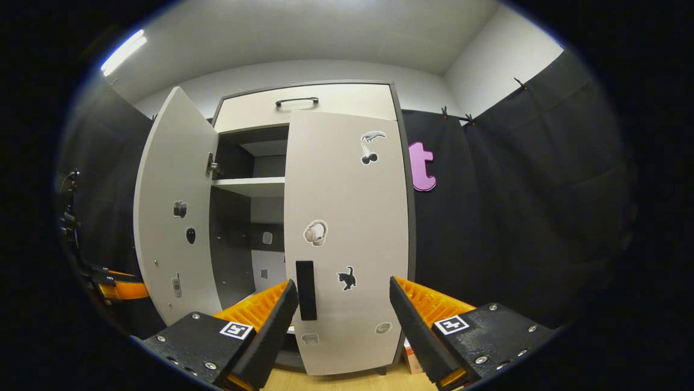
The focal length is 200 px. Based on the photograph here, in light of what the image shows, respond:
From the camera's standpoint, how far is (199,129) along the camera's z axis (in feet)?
1.139

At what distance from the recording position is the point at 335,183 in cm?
41.0

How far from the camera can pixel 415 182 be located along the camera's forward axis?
2.906 feet

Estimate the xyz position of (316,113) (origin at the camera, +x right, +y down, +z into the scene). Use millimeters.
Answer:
(-73, -228, 429)

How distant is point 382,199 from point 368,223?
6.6 centimetres

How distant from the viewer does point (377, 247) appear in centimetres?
38.9

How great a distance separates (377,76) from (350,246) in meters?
2.036

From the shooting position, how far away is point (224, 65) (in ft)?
4.660

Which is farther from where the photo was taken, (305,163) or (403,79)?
(403,79)

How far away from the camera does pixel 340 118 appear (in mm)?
435

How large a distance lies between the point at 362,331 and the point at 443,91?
96.23 inches

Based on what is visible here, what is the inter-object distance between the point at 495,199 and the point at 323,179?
3.071 feet

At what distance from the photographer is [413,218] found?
40.7 centimetres

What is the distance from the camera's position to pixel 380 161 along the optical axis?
0.424m

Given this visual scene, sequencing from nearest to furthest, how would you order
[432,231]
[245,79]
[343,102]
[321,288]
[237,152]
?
[321,288]
[343,102]
[237,152]
[432,231]
[245,79]

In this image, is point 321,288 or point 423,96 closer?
point 321,288

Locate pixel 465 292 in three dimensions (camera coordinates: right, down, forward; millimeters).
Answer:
(633, 579, 749)

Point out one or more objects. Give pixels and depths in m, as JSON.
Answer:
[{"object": "shelf", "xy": [247, 185], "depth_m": 0.469}, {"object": "pale shoe cabinet", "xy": [308, 100], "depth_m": 0.462}]
